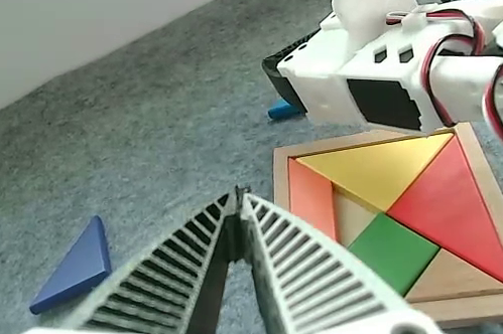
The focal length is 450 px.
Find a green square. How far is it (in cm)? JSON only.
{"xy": [393, 251], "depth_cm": 22.7}
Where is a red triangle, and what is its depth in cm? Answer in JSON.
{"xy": [458, 212], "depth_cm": 23.2}
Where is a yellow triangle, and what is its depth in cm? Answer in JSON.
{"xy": [386, 172], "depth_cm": 26.1}
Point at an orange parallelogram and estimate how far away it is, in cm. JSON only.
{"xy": [310, 197], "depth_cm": 26.3}
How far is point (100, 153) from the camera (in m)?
0.36
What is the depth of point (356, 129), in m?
0.30
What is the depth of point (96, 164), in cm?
34.7
